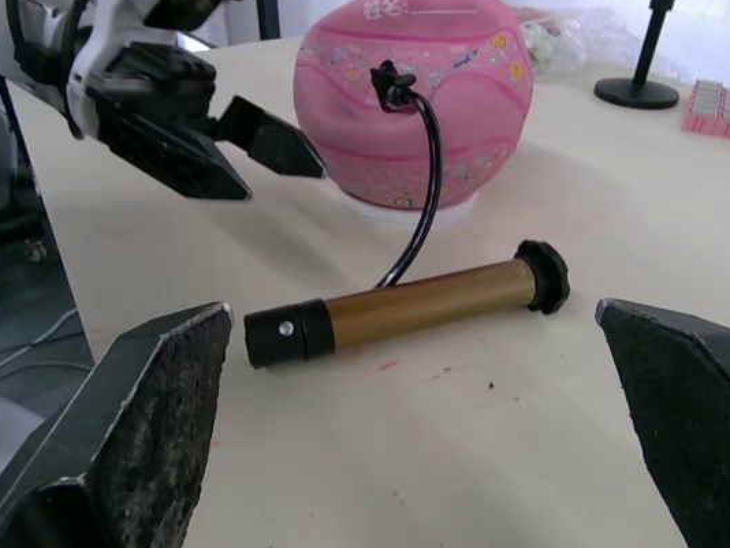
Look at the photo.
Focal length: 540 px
Q1. Distance from camera: which is greater, the spot at (583, 85) or the ball at (473, 111)?
A1. spot at (583, 85)

Q2. Which is the far one, the spot at (517, 56) or the spot at (112, 521)?
A2. spot at (517, 56)

Q3. Camera-to-spot at (155, 463) range? Use inches.
A3. 2.7

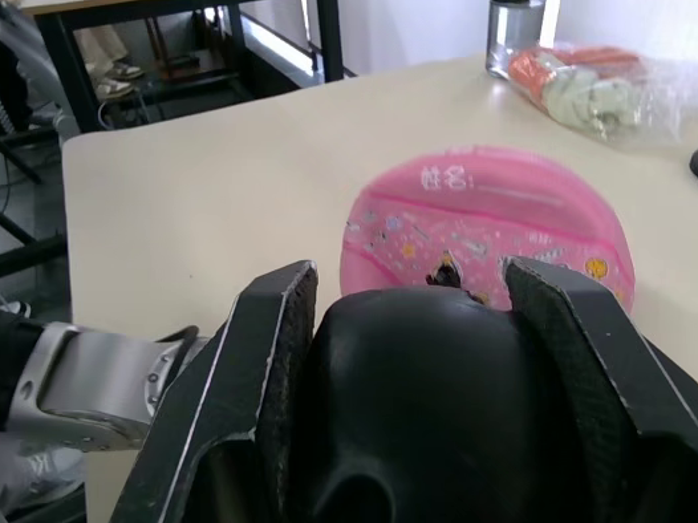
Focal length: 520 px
Q4. Distance from camera: which is greater, the black T-handle at (439, 434) or the spot at (502, 15)?
A4. spot at (502, 15)

Q5. Which is the far one, the spot at (668, 23) or the spot at (61, 41)?
A5. spot at (61, 41)

Q6. Camera-to-spot at (438, 432) range? Use inches.
A6. 2.5

